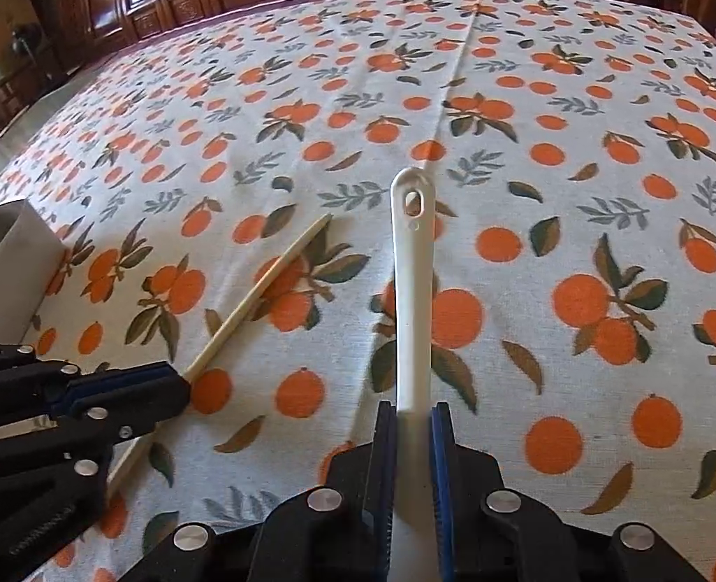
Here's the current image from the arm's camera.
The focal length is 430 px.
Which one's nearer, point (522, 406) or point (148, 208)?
point (522, 406)
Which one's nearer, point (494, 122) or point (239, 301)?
point (239, 301)
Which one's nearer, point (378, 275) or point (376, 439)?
point (376, 439)
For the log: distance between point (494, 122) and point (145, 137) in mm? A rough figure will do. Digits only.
313
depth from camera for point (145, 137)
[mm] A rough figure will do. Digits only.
358
